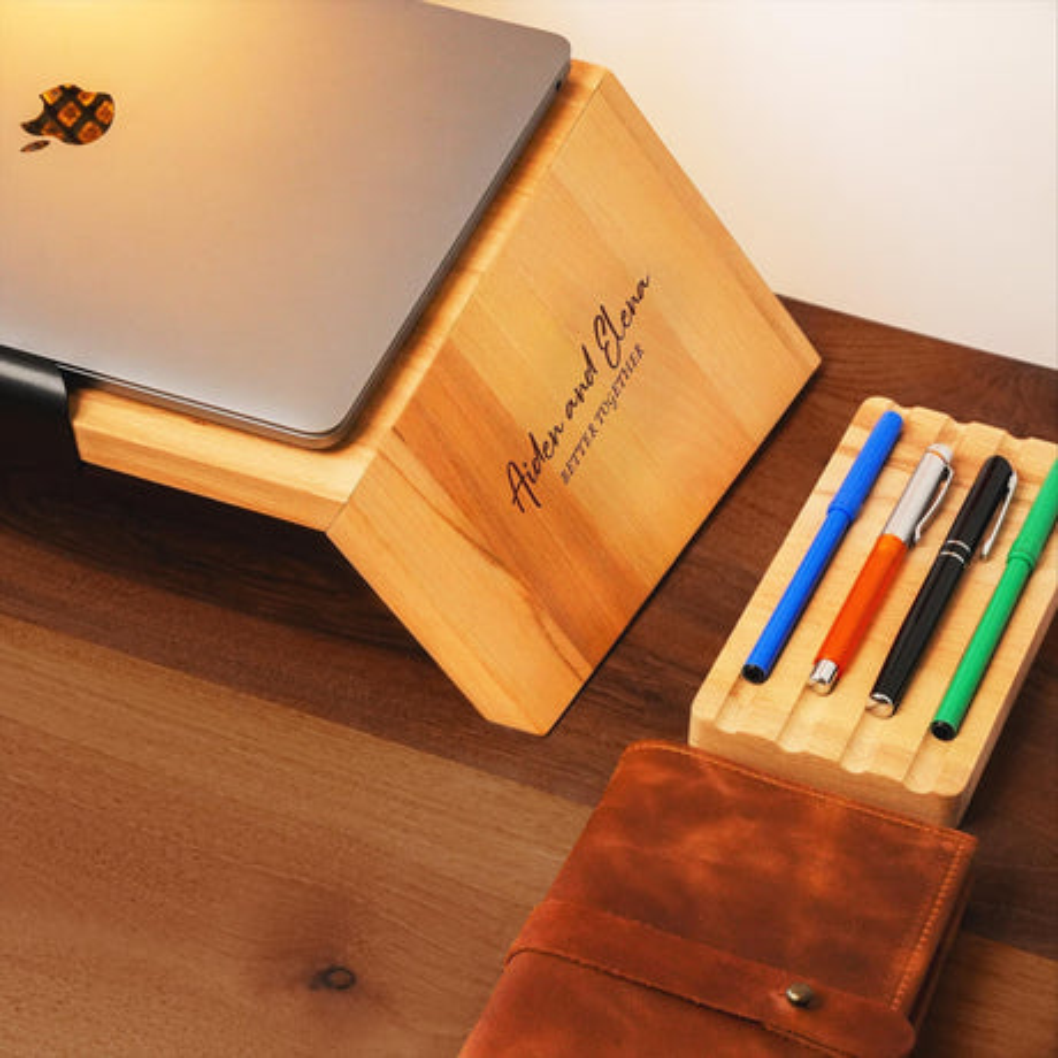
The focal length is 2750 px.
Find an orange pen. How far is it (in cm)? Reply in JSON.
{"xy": [882, 566], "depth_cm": 118.4}
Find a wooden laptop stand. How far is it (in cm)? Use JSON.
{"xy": [527, 415], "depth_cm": 116.6}
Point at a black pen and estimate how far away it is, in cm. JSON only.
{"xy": [944, 580], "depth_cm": 117.5}
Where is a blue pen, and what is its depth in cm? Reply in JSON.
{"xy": [824, 546], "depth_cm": 120.0}
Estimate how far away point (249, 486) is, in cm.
110.0
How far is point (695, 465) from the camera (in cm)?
125.2
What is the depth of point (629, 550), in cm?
121.9
